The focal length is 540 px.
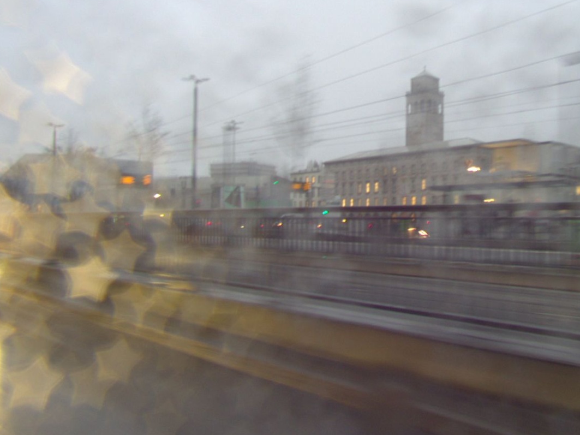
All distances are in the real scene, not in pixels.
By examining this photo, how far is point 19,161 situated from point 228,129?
78.3 ft

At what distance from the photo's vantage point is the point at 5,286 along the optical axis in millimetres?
11769

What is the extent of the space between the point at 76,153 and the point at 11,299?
23874mm

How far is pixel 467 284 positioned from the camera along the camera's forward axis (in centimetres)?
1034

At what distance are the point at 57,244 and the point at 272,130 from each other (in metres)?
7.29

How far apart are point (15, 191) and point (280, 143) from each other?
96.6ft

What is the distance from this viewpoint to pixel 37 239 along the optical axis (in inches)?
480

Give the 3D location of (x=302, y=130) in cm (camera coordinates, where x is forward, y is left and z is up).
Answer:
(1670, -41, 258)

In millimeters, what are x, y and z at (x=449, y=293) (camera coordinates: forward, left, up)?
(10660, -3214, -1497)

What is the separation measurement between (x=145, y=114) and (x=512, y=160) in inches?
1412

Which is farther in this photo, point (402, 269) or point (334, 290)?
point (334, 290)

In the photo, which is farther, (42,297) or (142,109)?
(142,109)

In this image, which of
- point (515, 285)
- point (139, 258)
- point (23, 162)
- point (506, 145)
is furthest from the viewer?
point (506, 145)

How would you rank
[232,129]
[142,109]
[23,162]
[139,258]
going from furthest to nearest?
1. [23,162]
2. [142,109]
3. [232,129]
4. [139,258]

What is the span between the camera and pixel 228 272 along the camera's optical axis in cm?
1682

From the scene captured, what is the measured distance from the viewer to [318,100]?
16.0 metres

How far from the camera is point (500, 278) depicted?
9900 millimetres

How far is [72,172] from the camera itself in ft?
107

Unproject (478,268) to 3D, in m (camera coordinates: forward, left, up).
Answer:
(10.35, -3.71, -0.99)

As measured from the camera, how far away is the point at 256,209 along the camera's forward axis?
78.2 metres

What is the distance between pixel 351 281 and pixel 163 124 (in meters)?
14.4

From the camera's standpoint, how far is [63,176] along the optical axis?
32397 millimetres

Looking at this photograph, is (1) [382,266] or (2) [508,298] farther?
(1) [382,266]
